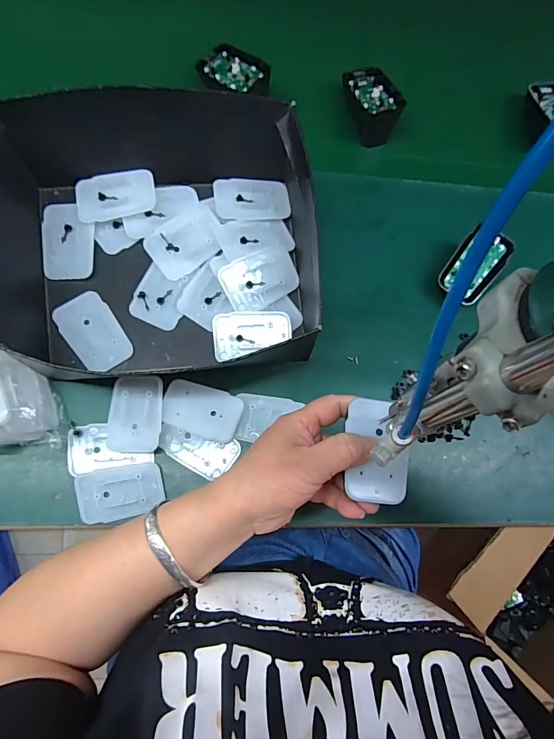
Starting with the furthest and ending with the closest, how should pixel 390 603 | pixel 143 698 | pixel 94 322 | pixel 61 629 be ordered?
pixel 94 322, pixel 390 603, pixel 61 629, pixel 143 698

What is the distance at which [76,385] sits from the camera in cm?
37.0

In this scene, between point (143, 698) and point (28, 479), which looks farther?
point (28, 479)

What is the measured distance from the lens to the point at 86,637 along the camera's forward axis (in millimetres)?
239

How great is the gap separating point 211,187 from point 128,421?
0.753 feet

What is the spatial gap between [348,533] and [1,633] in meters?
0.31

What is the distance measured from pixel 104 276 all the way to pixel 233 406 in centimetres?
16.4

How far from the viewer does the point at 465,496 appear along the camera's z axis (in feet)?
1.21

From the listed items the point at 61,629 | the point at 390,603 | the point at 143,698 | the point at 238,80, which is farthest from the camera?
the point at 238,80

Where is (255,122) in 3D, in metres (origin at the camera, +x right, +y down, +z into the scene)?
(-0.016, -0.206, 0.391)

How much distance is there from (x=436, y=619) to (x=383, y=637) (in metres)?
0.04

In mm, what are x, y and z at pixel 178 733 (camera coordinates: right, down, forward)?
(-48, 175, 172)

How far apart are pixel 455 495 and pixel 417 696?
199 mm

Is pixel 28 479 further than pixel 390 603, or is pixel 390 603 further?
pixel 28 479

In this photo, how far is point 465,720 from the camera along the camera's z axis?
0.19 m

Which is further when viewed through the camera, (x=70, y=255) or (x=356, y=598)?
(x=70, y=255)

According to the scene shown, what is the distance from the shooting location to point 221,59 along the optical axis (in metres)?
0.45

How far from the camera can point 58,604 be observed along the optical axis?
0.806 ft

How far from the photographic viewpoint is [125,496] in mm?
343

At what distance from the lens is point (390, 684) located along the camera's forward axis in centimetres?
21.5

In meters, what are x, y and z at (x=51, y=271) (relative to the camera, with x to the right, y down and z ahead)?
(-0.198, -0.082, 0.390)

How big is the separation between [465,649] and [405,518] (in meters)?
0.14

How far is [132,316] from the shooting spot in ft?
1.26
